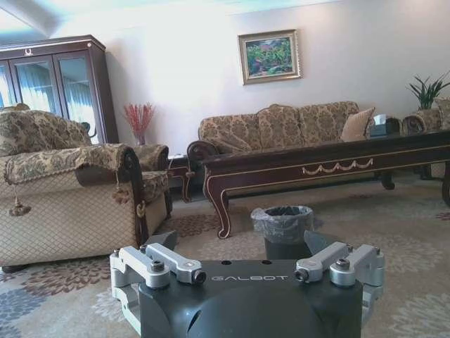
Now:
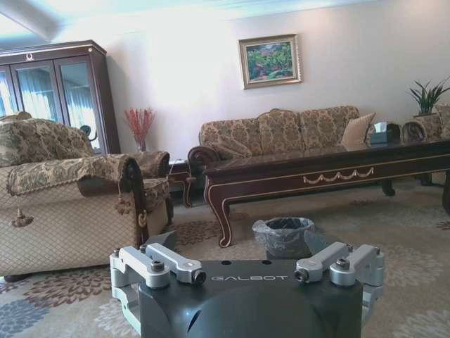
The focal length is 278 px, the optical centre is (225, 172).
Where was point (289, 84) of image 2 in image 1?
[288, 79]
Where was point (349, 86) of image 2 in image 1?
[348, 81]
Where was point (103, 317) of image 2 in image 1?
[100, 305]
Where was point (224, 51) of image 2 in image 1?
[224, 46]
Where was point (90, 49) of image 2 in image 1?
[89, 44]
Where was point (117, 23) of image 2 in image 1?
[116, 19]
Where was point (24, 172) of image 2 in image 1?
[21, 161]
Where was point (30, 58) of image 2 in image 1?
[29, 53]
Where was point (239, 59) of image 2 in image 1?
[238, 55]
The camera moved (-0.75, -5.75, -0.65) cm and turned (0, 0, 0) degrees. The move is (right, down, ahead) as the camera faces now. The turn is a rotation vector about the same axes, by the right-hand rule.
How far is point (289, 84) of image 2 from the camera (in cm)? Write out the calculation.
In image 1: (288, 79)
Lens distortion: small
Corrected for the turn = (288, 79) rotated by (0, 0, 0) degrees = (288, 79)
Parallax in y = 79 − 84 = -5 px, too small to triangulate
Depth ≈ 376.3 cm
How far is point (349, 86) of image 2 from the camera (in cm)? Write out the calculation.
In image 1: (348, 81)
Lens distortion: small
Corrected for the turn = (348, 81) rotated by (0, 0, 0) degrees = (348, 81)
Parallax in y = 81 − 86 = -5 px, too small to triangulate
Depth ≈ 376.5 cm
